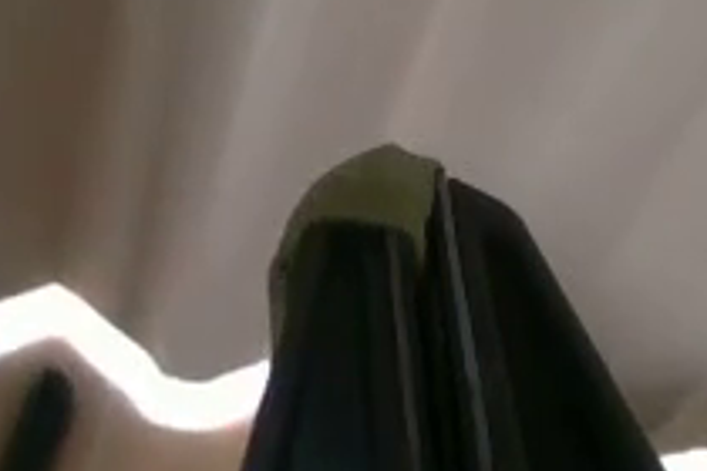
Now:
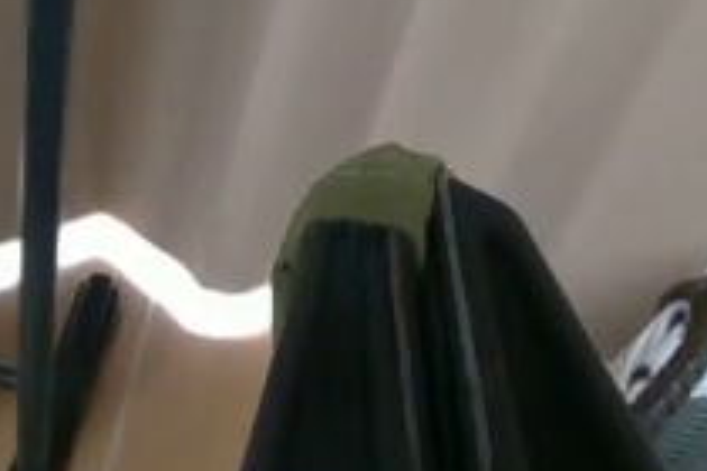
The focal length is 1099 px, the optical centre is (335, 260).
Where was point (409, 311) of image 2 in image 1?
on the gripper
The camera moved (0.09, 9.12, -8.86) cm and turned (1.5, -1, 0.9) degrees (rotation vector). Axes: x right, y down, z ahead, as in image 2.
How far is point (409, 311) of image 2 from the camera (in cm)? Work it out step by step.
In image 1: it moves with the camera, so can't triangulate
Depth ≈ 9.9 cm
